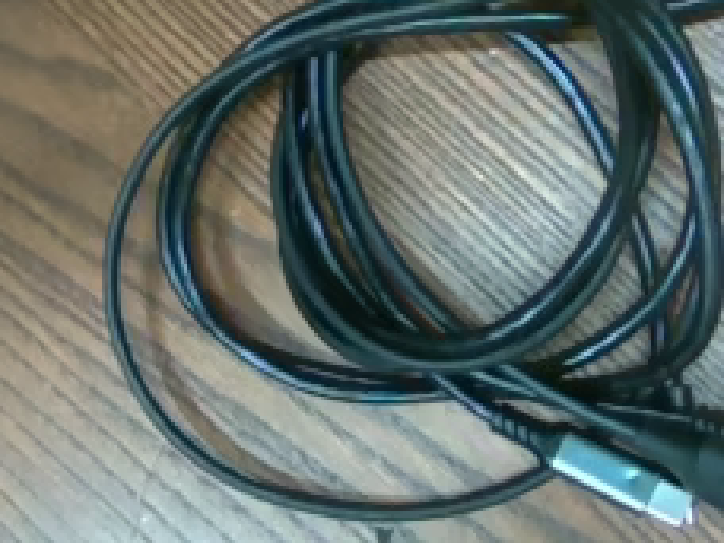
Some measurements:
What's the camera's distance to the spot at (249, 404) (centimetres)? 26.2 centimeters.
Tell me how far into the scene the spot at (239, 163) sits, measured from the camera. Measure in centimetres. 26.6 centimeters.
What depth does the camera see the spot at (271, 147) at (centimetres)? 26.3 centimeters.
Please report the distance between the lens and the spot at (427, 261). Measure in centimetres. 25.2 centimeters.
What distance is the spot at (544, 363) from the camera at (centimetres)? 23.2 centimeters.
